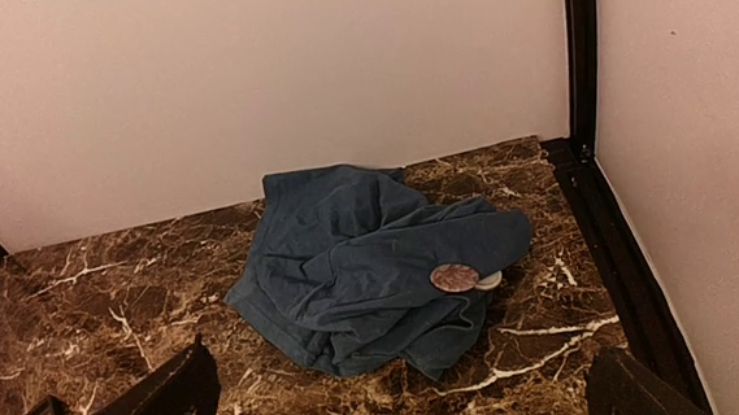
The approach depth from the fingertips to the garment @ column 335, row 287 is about 27 cm.
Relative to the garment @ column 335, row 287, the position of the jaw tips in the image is lower.
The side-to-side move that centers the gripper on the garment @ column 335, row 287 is 7 cm to the left.
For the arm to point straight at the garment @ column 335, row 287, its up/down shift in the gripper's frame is 23 cm down.
